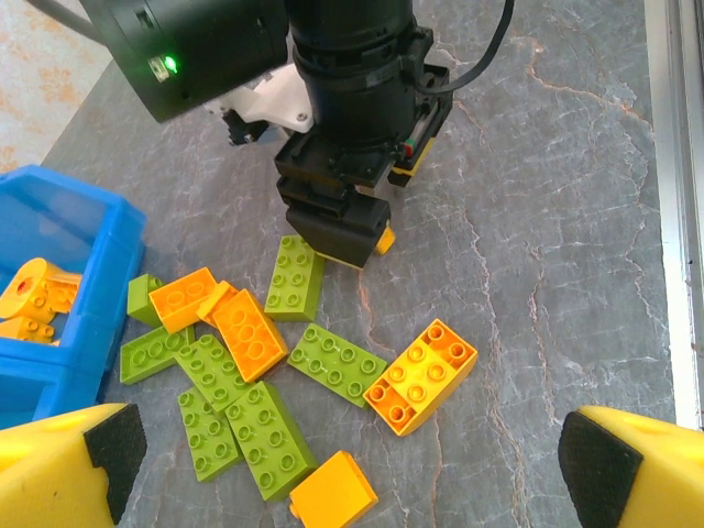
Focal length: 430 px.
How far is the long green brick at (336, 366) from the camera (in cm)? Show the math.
Real size ≈ 3.1 cm
Endpoints: (326, 386), (349, 343)
Size in pixels = √((349 − 326)² + (386 − 343)²) = 49 px
Distance = focal length × real size / size in pixels = 430 × 3.1 / 49 = 27.2 cm
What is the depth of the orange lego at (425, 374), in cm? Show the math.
Real size ≈ 6.3 cm
Endpoints: (384, 418), (460, 338)
Size in pixels = √((460 − 384)² + (418 − 338)²) = 110 px
Distance = focal length × real size / size in pixels = 430 × 6.3 / 110 = 24.6 cm
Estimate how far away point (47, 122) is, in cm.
60.5
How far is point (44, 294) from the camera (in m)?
0.40
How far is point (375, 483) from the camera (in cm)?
24.4
